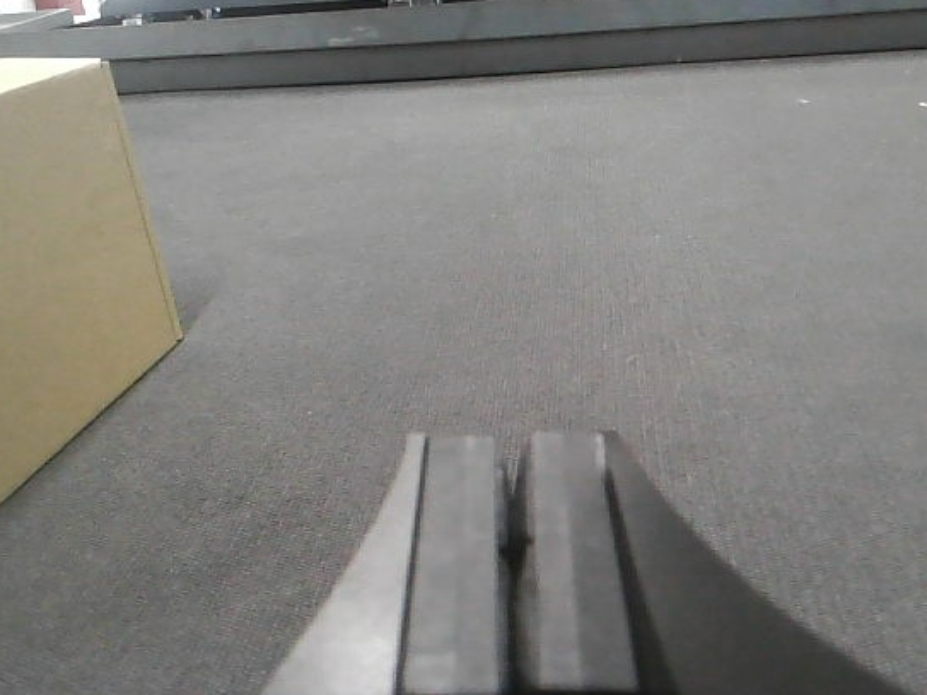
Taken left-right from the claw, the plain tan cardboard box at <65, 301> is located 19.8 centimetres to the left.
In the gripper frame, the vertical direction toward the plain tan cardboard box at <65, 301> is down.
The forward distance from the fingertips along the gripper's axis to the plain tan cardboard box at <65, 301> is 25.8 centimetres.
